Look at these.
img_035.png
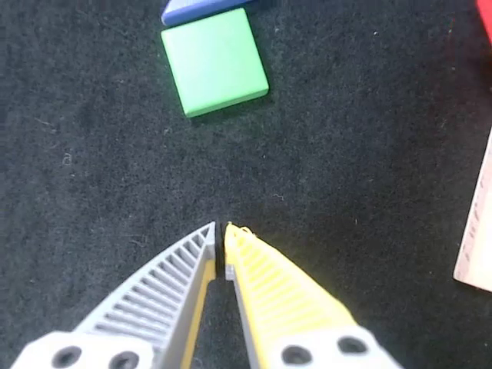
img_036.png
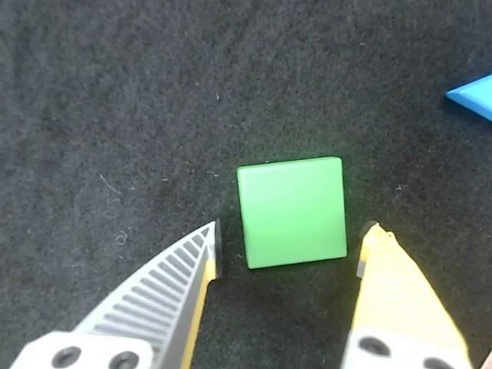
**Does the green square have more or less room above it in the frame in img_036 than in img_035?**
More

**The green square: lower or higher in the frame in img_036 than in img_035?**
Lower

